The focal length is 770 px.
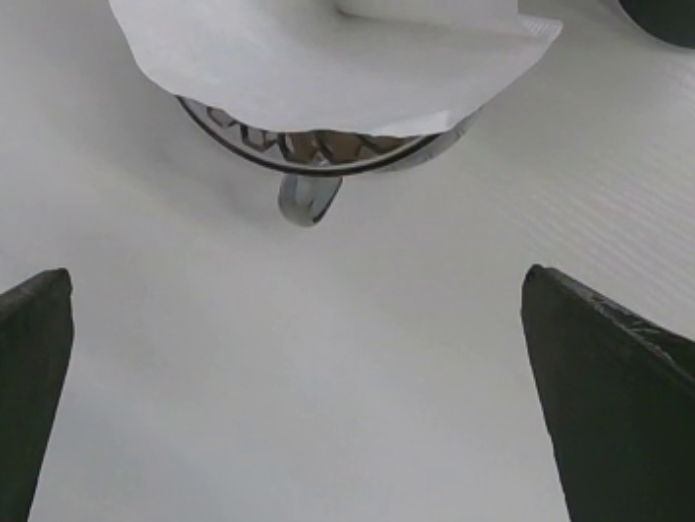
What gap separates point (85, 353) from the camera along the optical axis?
1.390 ft

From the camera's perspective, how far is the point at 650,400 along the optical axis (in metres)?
0.097

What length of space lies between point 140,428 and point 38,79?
0.199 meters

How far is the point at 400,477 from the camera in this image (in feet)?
1.339

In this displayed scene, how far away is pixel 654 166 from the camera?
0.369 m

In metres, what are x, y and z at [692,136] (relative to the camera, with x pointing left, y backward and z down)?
(-0.162, -0.365, -0.059)

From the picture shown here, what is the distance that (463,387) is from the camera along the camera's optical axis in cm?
39.7

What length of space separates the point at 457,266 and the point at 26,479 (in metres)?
0.286

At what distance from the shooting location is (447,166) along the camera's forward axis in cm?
38.3

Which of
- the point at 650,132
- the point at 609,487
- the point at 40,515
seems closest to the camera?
the point at 609,487

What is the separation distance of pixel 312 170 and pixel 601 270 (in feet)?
0.656

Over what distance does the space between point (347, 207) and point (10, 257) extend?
19.3cm

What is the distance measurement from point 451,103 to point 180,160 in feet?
0.767

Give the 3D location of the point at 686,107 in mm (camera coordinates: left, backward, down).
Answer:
(-159, -364, -73)

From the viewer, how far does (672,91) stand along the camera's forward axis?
0.364 meters

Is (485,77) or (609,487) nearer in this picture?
(609,487)

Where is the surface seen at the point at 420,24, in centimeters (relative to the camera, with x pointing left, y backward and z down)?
(-2.3, -23.6, -7.4)

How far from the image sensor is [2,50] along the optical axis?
40.7 centimetres

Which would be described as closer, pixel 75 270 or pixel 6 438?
pixel 6 438

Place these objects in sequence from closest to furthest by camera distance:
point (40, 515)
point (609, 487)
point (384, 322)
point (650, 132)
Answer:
point (609, 487)
point (650, 132)
point (384, 322)
point (40, 515)

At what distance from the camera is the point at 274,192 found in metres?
0.397

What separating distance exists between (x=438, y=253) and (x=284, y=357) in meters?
0.097

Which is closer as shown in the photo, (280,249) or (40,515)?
(280,249)
